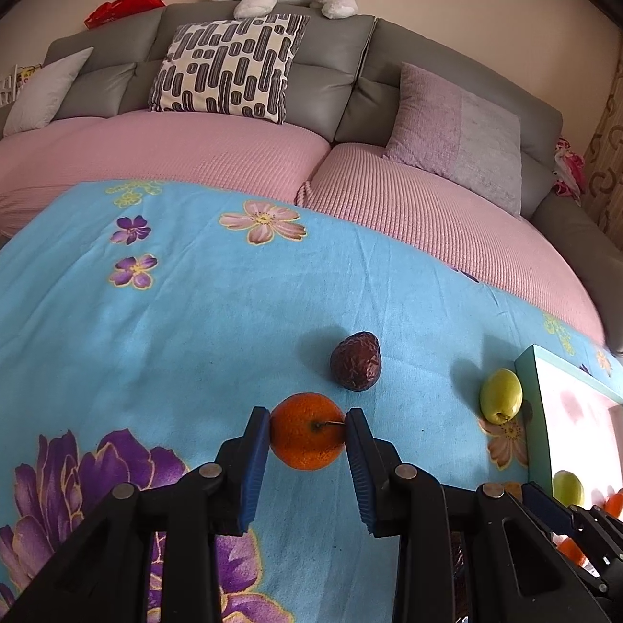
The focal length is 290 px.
From the camera's view, does the flowered blue cloth near (121, 338) sit to the right or to the left of the dark wrinkled fruit near (356, 360)? left
From the camera's view, does the flowered blue cloth near (121, 338) sit to the right or to the left of the green fruit near (502, 390)? left
Which way does the green fruit near (502, 390) need to move relative to the camera to reach the orange near (303, 440), farther or closer? closer
